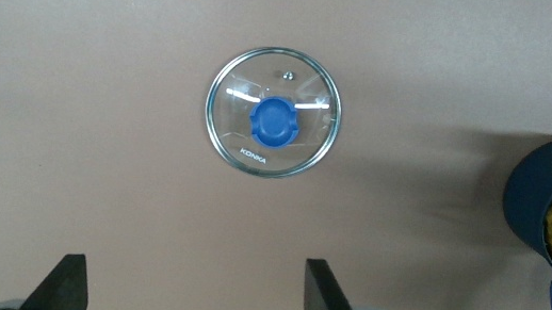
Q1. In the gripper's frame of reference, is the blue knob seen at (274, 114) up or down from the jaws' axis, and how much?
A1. 51 millimeters up

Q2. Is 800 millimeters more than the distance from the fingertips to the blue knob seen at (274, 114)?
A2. yes

